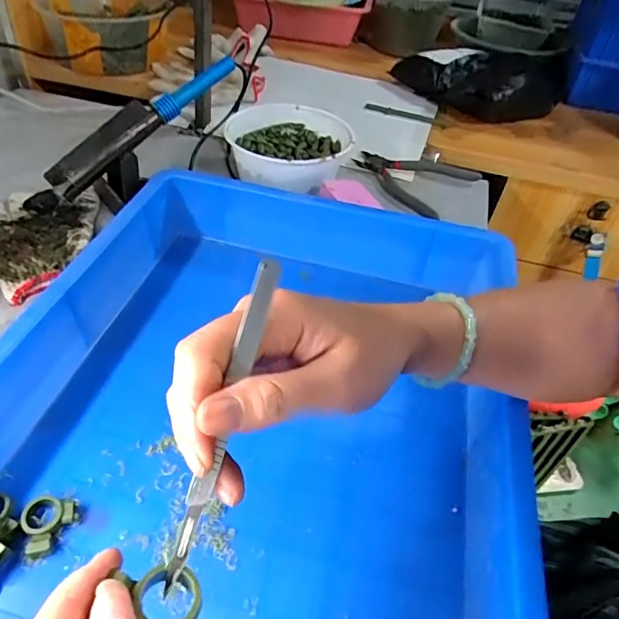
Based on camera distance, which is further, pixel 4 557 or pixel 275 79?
pixel 275 79

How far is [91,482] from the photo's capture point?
346 mm

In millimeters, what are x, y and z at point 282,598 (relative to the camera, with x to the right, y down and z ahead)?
(-17, 182, 306)

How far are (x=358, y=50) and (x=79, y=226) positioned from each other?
0.88 meters

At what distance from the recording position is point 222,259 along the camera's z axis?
529 millimetres

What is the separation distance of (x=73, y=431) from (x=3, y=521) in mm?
86

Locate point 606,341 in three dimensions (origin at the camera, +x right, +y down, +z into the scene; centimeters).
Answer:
(18.3, 2.0, 31.3)

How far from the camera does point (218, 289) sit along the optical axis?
0.50m

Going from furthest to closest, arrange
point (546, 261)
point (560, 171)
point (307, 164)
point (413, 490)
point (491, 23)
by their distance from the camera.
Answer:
point (491, 23) → point (546, 261) → point (560, 171) → point (307, 164) → point (413, 490)

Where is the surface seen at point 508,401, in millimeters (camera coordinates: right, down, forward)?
(137, 64, 345)

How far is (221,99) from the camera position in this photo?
82.1cm

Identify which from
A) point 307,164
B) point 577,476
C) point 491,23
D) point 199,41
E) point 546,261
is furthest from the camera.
point 577,476

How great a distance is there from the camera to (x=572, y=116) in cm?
92.4

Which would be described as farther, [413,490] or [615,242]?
[615,242]

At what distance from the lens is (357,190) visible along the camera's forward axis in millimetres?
617

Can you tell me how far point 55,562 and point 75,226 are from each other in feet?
1.25

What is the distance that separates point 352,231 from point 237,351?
346mm

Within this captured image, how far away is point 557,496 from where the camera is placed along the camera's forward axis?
1.21 m

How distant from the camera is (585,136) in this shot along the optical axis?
34.47 inches

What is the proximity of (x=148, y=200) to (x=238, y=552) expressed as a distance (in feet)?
1.14

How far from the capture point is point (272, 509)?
13.48 inches

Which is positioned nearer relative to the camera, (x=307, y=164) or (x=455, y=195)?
(x=307, y=164)

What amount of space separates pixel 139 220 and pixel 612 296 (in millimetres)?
408
